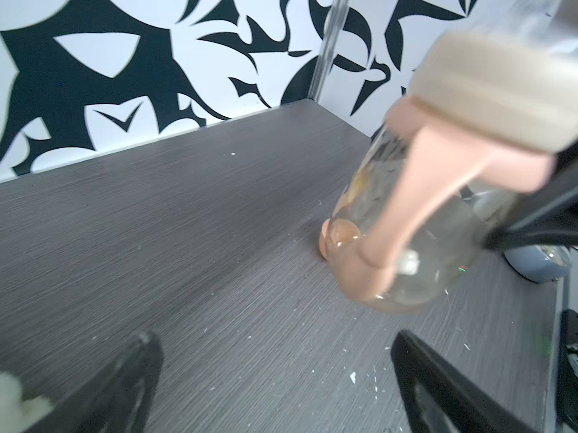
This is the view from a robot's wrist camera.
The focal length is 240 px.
**Question:** distance camera pixel (558, 303)
Answer in a sentence.
**Answer:** The camera is separated from pixel (558, 303) by 46.4 centimetres.

**Question:** Give me the direct distance from pixel (558, 303) to pixel (461, 22). Answer in a sentence.
**Answer:** The actual distance between pixel (558, 303) and pixel (461, 22) is close to 56.2 centimetres.

**Question:** If I'm looking through this camera, how far away is pixel (213, 279)? Answer in a sentence.
**Answer:** The z-distance from the camera to pixel (213, 279) is 33.2 centimetres.

**Question:** What's the camera-distance offset of pixel (461, 22) beyond pixel (187, 27)? Answer in a sentence.
**Answer:** The extra depth of pixel (461, 22) over pixel (187, 27) is 11.4 centimetres.

**Question:** Could you check which is nearer to the camera, pixel (456, 153) or pixel (157, 30)? Answer in a sentence.
**Answer:** Comparing pixel (456, 153) and pixel (157, 30), the smaller distance from the camera belongs to pixel (456, 153).

**Question:** In this picture, how far from the camera is pixel (220, 99)? Answer in a sentence.
**Answer:** Relative to the camera, pixel (220, 99) sits at a depth of 58.0 centimetres.

